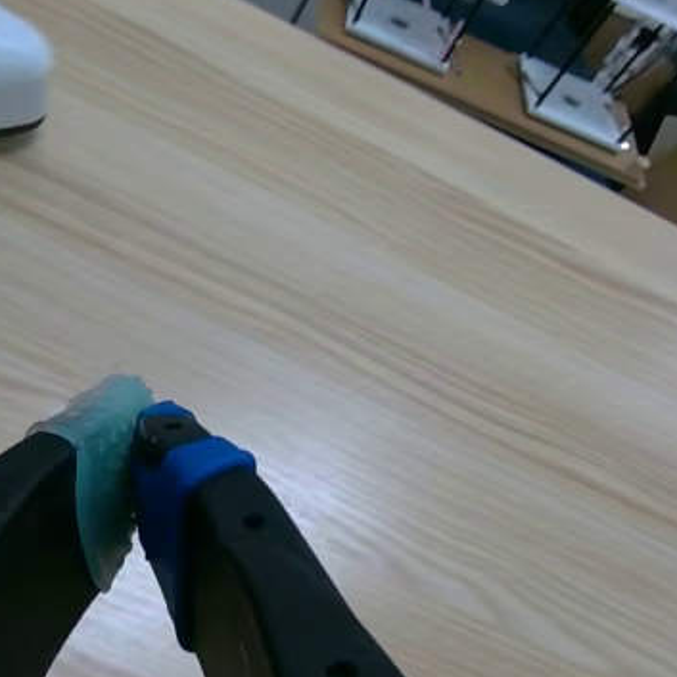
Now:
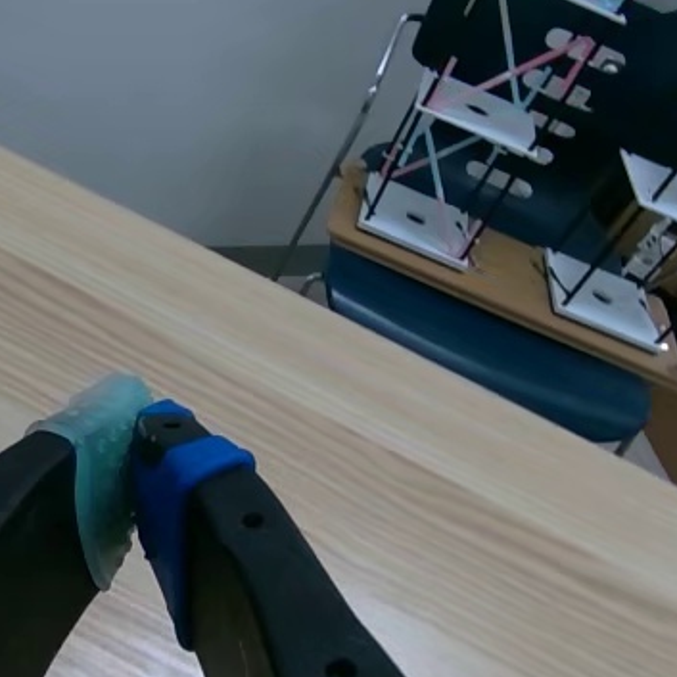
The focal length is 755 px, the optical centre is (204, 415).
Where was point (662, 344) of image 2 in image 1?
[623, 143]
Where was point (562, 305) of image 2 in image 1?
[534, 107]
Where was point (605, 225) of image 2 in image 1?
[575, 32]
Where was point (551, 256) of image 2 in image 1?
[525, 61]
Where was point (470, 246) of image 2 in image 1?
[451, 49]
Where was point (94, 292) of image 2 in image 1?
[164, 35]
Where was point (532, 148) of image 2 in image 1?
out of view
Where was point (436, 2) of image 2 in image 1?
out of view
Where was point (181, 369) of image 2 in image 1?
[244, 97]
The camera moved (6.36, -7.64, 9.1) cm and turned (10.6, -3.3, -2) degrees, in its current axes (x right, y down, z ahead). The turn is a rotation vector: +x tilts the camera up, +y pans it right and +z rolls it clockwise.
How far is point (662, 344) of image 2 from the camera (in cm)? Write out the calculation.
Same point in image 1: (623, 143)
Lens distortion: too large to triangulate
Depth ≈ 103.6 cm
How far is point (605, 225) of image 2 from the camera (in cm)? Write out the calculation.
Same point in image 1: (575, 32)
Lens distortion: too large to triangulate
Depth ≈ 114.2 cm
